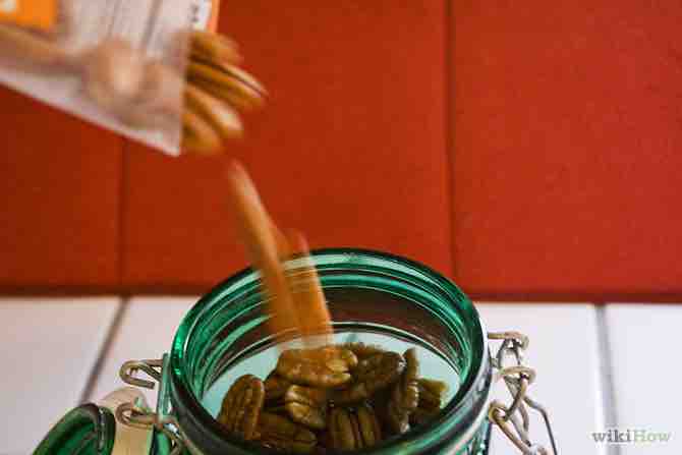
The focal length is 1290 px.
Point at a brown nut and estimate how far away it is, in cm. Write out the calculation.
Pixel: (405, 394)
Opposite edges: (396, 432), (414, 349)
Apparent size = √((414 - 396)² + (432 - 349)²) = 85 px
Physical size ≈ 2.7 cm
Depth = focal length · physical size / apparent size = 1290 · 2.7 / 85 = 41.0 cm
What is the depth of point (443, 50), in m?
0.59
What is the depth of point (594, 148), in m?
0.59
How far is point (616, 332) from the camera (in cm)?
59.4
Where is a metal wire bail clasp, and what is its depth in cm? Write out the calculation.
Pixel: (143, 366)
Opposite edges: (118, 374), (160, 371)
Apparent size = √((160 - 118)² + (374 - 371)²) = 42 px
Physical size ≈ 1.4 cm
Depth = focal length · physical size / apparent size = 1290 · 1.4 / 42 = 43.0 cm
